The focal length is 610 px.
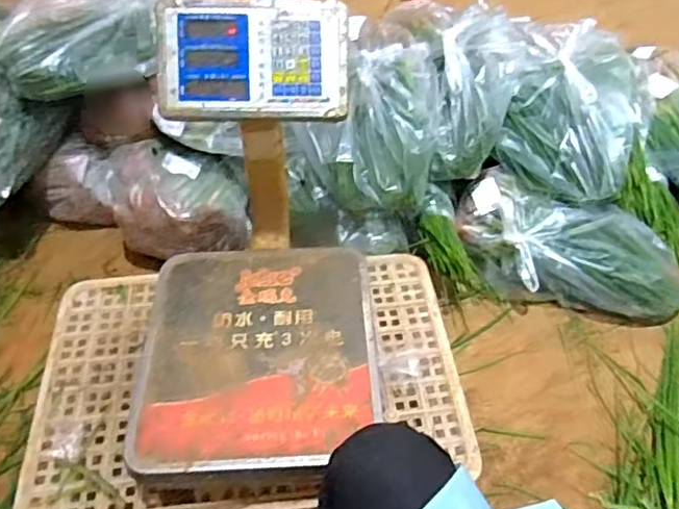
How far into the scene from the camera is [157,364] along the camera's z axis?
766 millimetres

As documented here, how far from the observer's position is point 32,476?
2.537 ft

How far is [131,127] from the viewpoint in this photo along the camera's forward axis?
124.3 cm

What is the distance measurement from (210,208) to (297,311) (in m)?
0.394

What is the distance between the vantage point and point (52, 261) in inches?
47.60

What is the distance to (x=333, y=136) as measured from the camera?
41.87 inches

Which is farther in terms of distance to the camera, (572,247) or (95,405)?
(572,247)

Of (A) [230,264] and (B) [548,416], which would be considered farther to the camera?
(B) [548,416]

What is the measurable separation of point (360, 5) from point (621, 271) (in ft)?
4.447

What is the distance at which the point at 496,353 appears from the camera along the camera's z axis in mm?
1084

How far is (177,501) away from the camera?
73.9 centimetres

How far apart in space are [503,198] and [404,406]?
19.24 inches

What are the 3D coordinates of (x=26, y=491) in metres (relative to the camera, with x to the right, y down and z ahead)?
(-0.387, 0.294, 0.759)

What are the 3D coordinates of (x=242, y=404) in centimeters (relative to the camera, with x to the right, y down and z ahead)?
(-11.6, 17.9, 72.8)

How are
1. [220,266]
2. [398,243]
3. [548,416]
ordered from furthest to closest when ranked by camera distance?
1. [398,243]
2. [548,416]
3. [220,266]

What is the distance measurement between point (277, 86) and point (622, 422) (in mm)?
769

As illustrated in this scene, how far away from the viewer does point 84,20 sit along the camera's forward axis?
111.5 cm

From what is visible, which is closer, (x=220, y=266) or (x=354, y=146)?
(x=220, y=266)

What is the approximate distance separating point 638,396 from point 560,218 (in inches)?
13.24

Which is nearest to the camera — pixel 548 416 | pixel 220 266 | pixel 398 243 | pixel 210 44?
pixel 210 44

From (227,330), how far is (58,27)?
68.5 cm

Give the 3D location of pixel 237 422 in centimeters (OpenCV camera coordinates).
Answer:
(-11.9, 19.6, 71.3)

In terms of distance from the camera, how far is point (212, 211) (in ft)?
3.713
